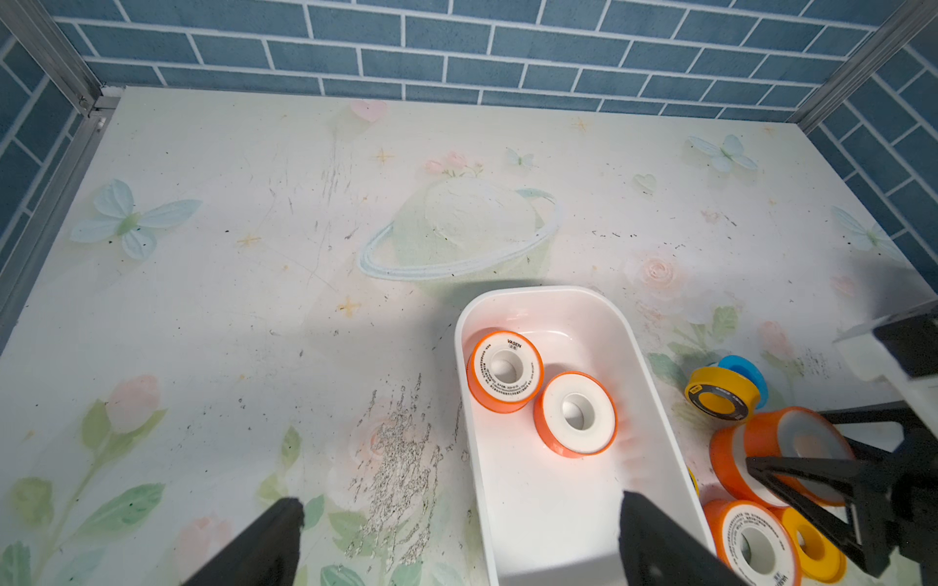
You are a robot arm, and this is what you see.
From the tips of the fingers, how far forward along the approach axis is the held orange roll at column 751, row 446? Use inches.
~5.7 in
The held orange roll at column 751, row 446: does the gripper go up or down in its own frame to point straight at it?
down
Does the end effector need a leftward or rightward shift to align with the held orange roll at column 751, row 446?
right
